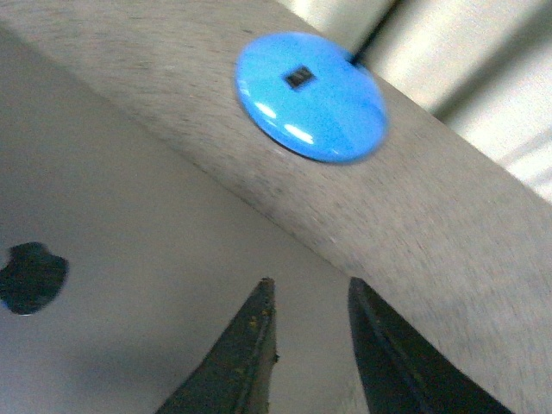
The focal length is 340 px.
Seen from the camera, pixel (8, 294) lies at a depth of 7.3 in.
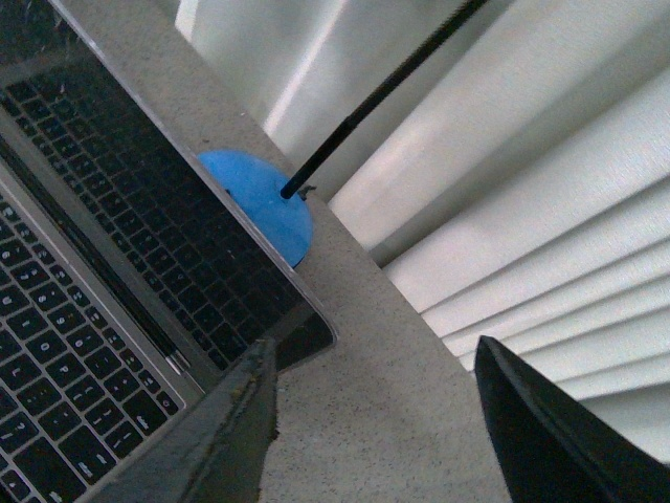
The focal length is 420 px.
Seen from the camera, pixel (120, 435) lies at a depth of 10.2 in.
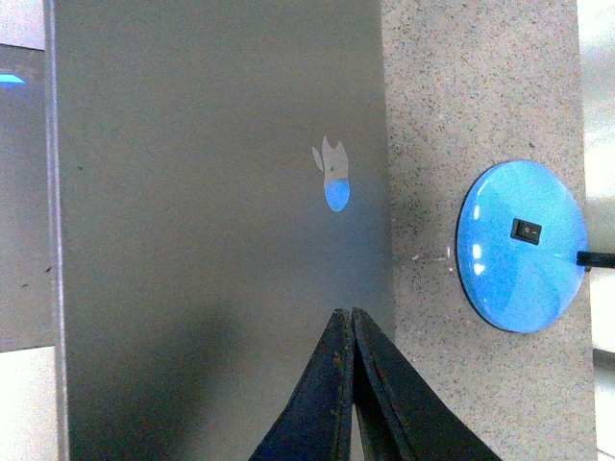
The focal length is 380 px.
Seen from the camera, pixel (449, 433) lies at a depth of 2.4 in.
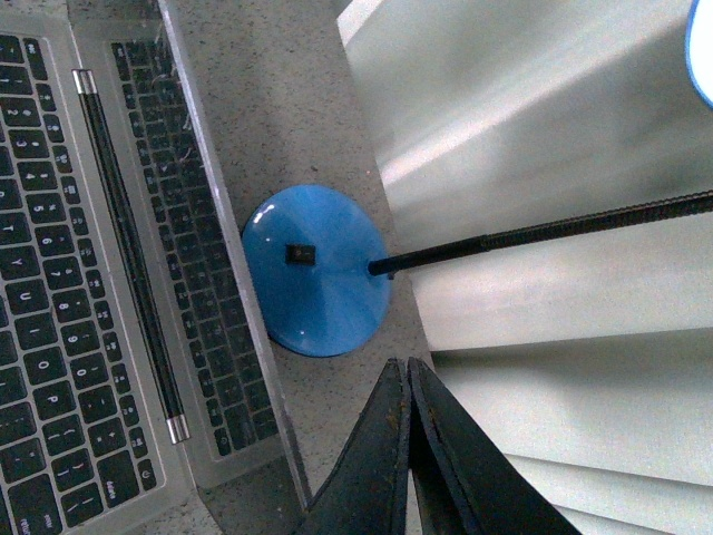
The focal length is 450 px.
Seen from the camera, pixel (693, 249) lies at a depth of 9.8 in.
